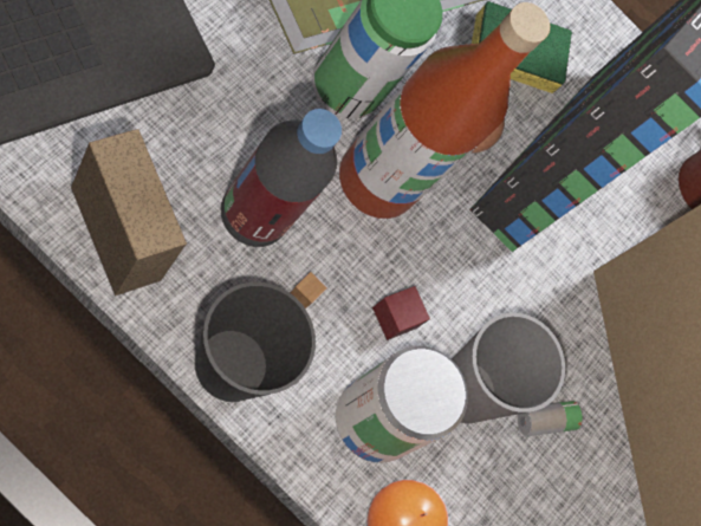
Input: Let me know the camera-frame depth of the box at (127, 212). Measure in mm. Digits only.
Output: 1015
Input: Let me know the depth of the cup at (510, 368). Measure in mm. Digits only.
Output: 1151
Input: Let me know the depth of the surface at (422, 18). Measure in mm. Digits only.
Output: 1087
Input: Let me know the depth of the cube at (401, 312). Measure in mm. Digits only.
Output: 1139
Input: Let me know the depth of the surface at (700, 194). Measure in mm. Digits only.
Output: 1287
